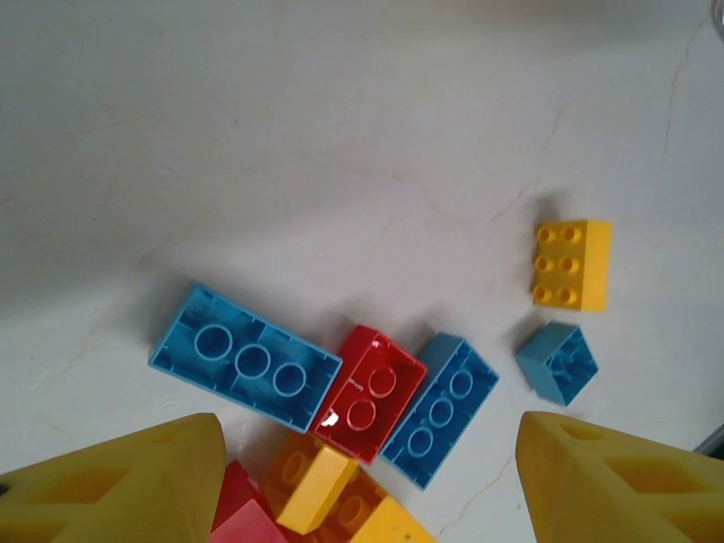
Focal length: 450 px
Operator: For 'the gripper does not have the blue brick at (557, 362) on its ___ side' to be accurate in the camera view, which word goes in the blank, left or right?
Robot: Left
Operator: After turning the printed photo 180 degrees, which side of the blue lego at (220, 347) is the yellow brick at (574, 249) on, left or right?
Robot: Left
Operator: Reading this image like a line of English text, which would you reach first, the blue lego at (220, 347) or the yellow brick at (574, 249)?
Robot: The blue lego
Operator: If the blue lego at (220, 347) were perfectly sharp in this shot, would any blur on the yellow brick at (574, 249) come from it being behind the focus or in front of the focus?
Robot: Behind the focus
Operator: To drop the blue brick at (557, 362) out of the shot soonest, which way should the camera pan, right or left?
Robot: Left
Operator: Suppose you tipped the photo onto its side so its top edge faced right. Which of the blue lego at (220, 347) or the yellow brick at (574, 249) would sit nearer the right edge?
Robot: The yellow brick
